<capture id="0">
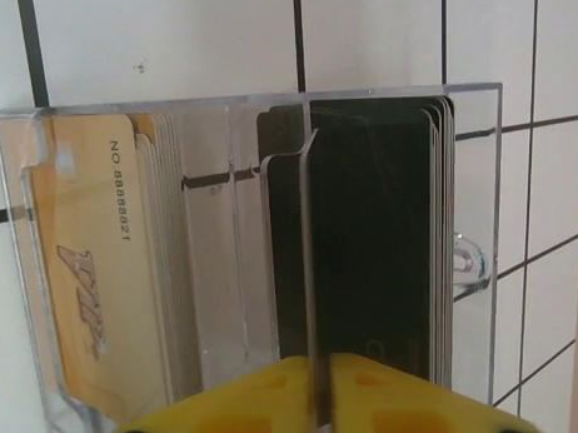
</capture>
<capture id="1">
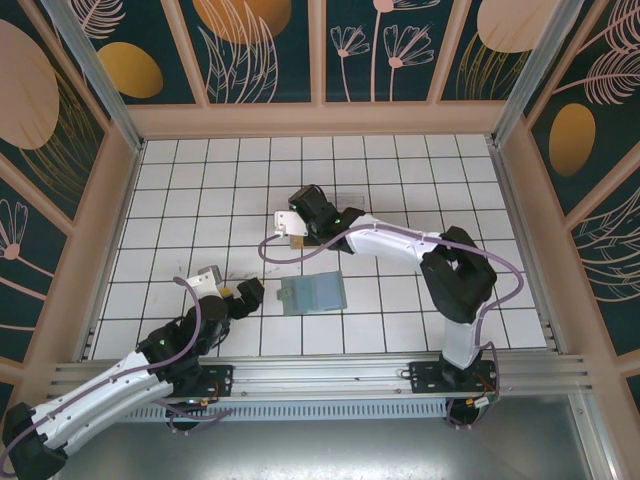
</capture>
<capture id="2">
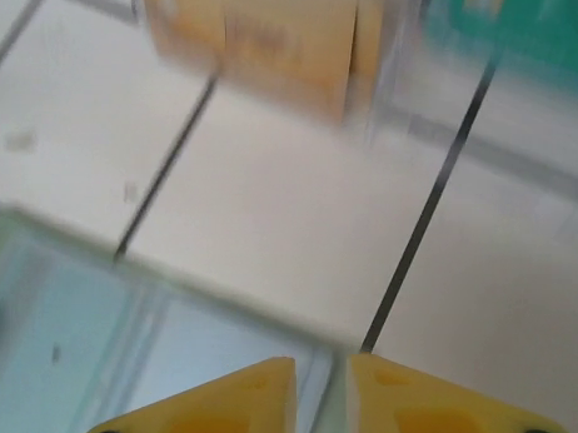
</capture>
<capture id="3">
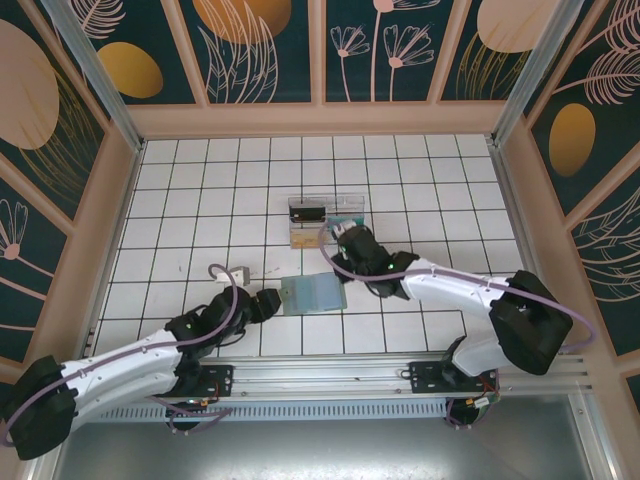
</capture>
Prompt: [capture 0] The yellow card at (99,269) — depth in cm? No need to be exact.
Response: 13 centimeters from the camera.

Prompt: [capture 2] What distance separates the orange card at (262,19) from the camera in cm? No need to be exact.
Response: About 16 centimeters.

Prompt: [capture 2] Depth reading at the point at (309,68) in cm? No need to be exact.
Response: About 17 centimeters from the camera.

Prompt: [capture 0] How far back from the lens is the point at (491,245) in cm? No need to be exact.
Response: Roughly 32 centimeters.

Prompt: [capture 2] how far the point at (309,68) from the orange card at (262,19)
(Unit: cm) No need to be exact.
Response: Around 2 centimeters, point to point.

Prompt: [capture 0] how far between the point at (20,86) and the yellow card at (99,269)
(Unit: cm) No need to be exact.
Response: Around 6 centimeters, point to point.

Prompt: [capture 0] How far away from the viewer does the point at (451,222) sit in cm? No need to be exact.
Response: Roughly 11 centimeters from the viewpoint.

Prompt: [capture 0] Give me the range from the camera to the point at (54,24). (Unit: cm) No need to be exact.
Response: The depth is 15 centimeters.

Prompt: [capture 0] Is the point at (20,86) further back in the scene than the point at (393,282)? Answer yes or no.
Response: Yes.

